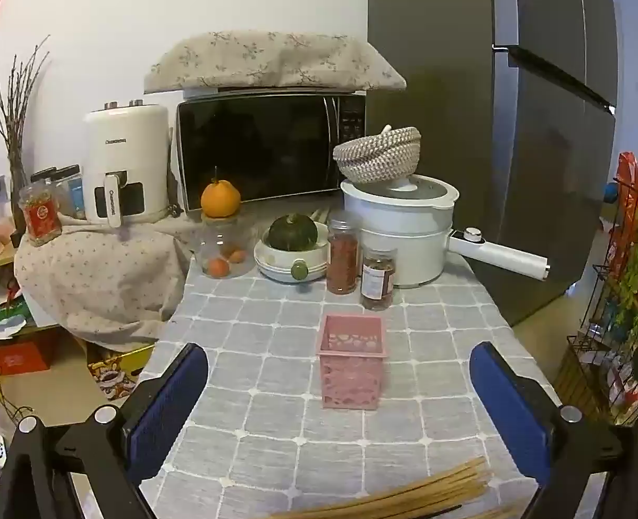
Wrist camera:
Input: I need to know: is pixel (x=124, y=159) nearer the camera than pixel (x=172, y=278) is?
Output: yep
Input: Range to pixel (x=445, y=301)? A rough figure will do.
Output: Relative to the camera, pixel (x=445, y=301) sits at a depth of 57 centimetres.
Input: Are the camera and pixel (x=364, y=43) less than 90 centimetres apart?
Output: yep
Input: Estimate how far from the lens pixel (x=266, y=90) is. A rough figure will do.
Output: The camera depth at pixel (x=266, y=90) is 64 centimetres.
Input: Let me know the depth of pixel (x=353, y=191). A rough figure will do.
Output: Along the camera's viewing axis, pixel (x=353, y=191) is 59 centimetres out.
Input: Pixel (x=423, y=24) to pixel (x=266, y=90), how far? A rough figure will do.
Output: The 3D distance between pixel (x=423, y=24) and pixel (x=266, y=90) comes to 50 centimetres.
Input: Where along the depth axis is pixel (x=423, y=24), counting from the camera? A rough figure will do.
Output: Pixel (x=423, y=24) appears at a camera distance of 69 centimetres.
